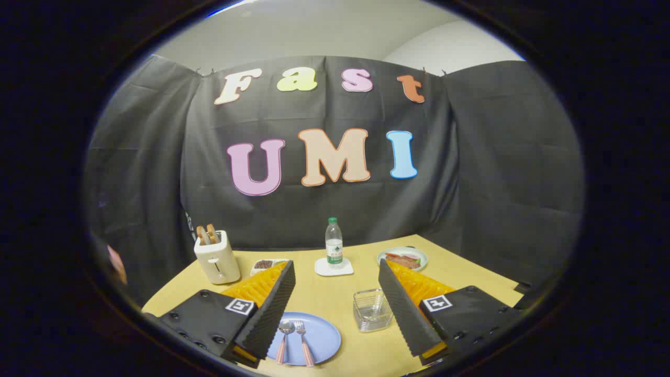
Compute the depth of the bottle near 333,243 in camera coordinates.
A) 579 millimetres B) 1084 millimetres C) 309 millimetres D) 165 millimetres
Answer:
A
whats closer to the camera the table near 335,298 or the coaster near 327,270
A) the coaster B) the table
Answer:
B
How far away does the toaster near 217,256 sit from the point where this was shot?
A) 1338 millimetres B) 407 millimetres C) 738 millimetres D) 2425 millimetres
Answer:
B
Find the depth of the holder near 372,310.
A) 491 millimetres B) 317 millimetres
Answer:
B
